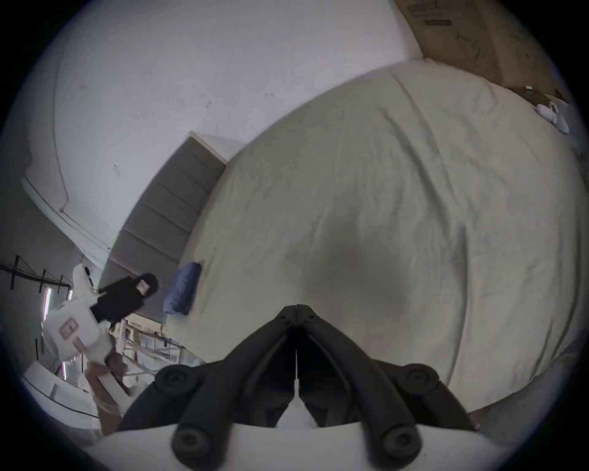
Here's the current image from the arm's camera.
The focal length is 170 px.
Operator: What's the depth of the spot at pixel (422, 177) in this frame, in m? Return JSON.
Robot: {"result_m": 0.211}
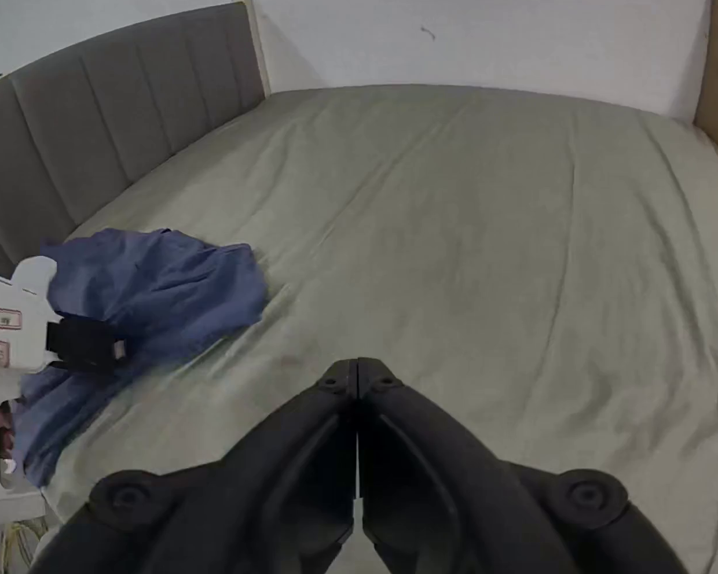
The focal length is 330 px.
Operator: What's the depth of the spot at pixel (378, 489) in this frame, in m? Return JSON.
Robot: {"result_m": 0.089}
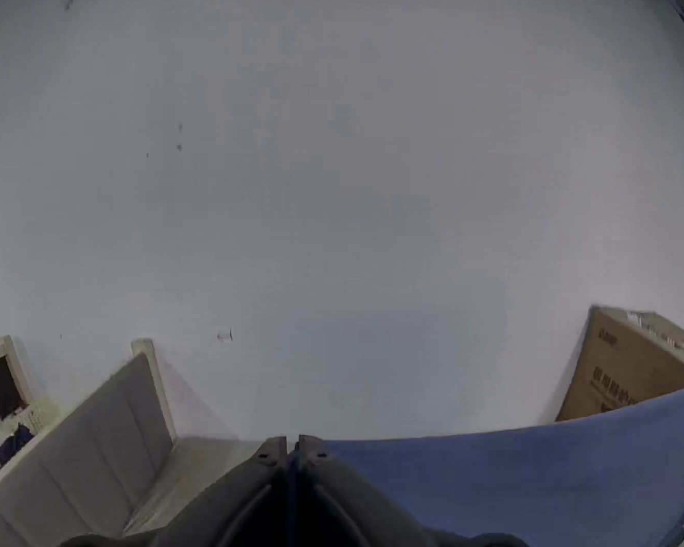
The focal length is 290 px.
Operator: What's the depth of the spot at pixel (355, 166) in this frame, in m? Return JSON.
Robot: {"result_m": 0.709}
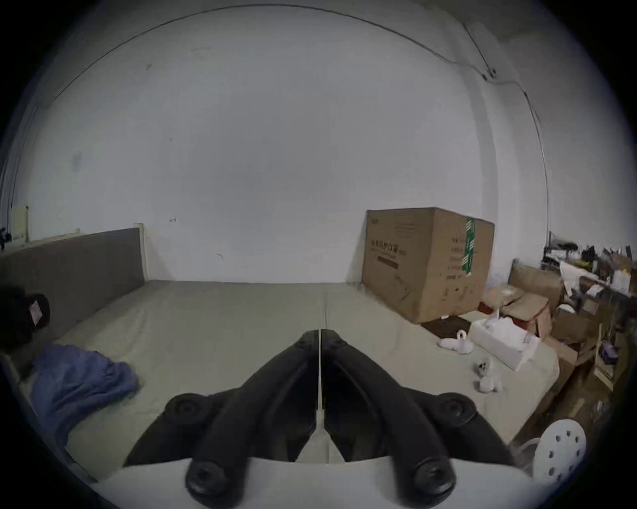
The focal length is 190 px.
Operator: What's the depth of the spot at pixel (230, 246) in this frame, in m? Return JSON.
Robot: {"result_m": 1.051}
